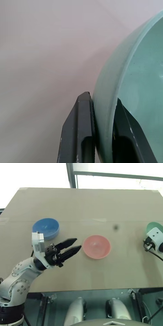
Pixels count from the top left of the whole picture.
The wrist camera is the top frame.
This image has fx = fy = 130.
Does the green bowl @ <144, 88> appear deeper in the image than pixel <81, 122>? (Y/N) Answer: Y
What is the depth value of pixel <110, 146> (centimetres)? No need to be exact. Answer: 6
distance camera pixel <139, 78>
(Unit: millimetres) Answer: 127
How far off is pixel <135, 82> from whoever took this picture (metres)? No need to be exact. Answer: 0.13
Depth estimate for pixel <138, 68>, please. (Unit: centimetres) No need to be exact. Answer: 12
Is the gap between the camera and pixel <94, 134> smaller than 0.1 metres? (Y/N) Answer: Y
